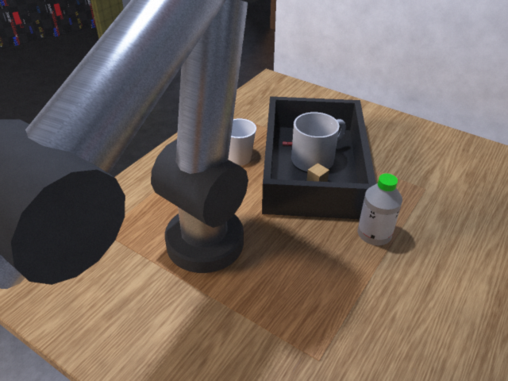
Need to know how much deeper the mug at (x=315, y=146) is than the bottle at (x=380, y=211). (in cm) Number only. 14.7
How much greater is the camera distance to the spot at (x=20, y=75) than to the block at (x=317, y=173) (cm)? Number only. 179.6
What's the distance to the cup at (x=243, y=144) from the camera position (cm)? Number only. 95.0
